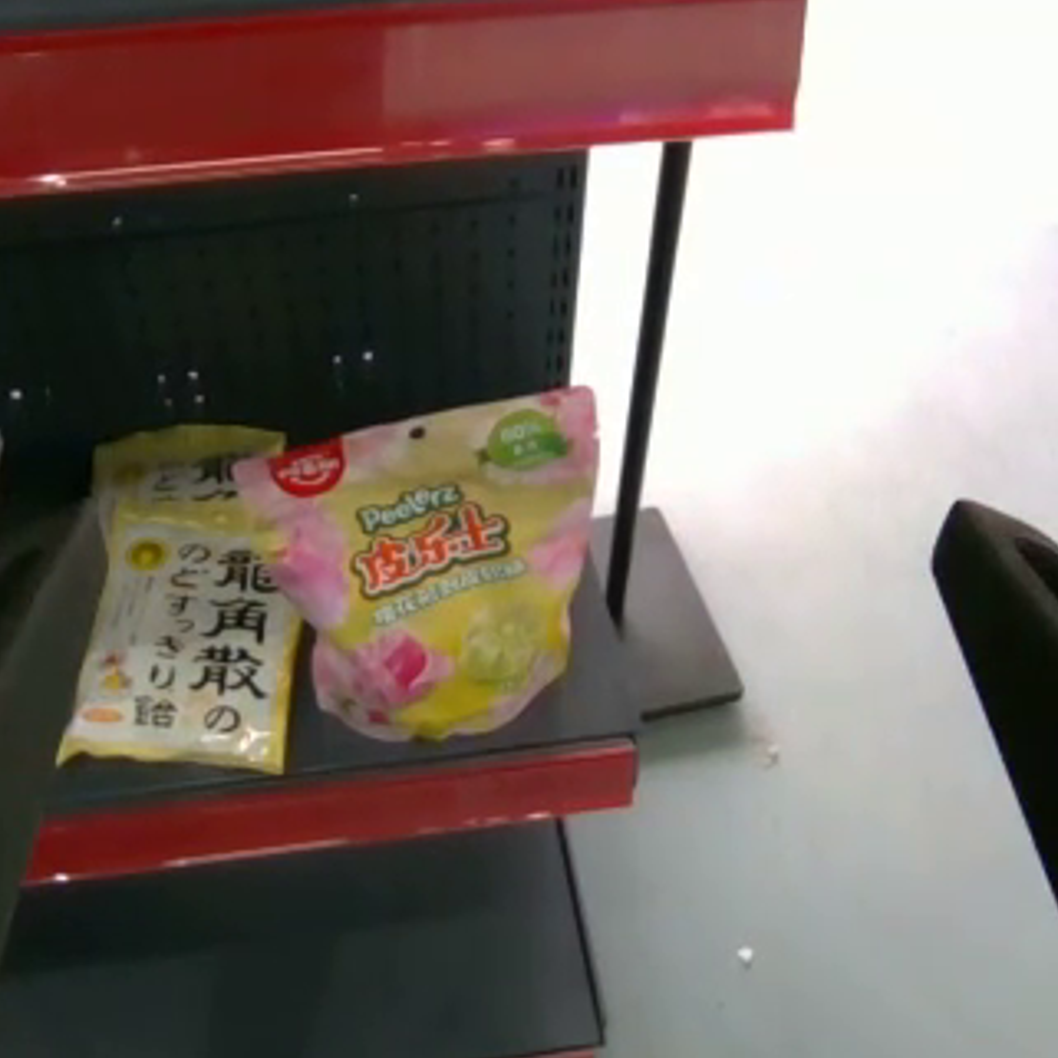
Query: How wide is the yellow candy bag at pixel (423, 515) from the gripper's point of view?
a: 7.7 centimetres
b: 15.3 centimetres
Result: b
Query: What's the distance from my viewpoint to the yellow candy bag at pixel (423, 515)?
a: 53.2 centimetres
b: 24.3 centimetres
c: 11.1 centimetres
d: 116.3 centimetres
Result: a
